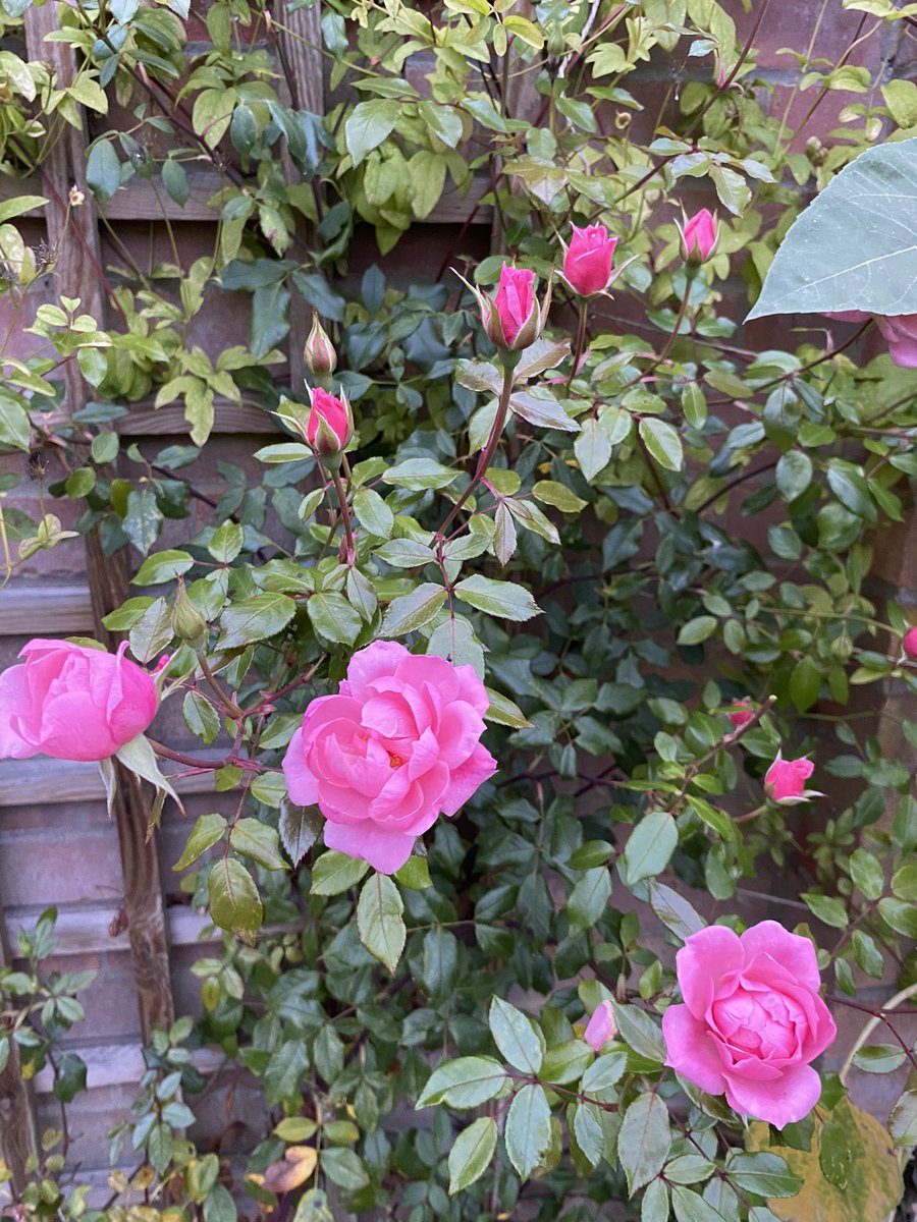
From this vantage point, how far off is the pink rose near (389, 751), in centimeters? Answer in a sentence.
The depth of the pink rose near (389, 751) is 39 centimeters.
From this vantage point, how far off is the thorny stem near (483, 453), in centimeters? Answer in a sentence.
The depth of the thorny stem near (483, 453) is 48 centimeters.
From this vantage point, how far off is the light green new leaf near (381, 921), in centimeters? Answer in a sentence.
The depth of the light green new leaf near (381, 921) is 44 centimeters.
